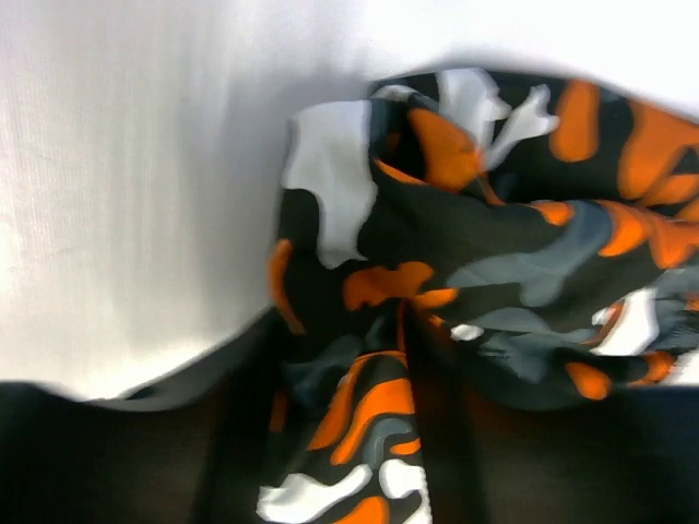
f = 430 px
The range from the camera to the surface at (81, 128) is 0.11 m.
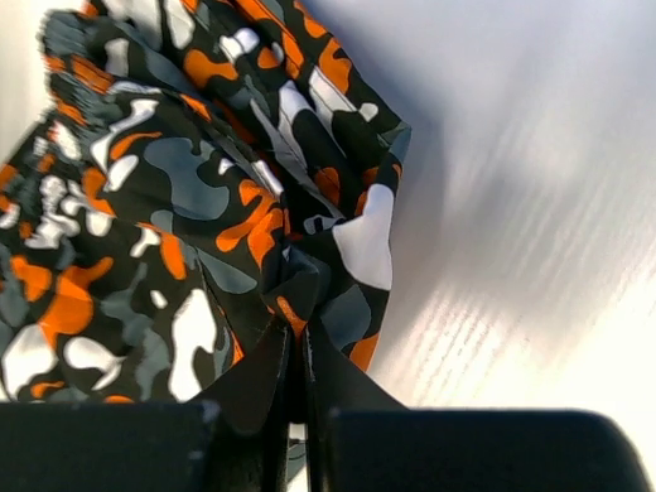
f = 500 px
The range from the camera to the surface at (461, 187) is 0.19 m.
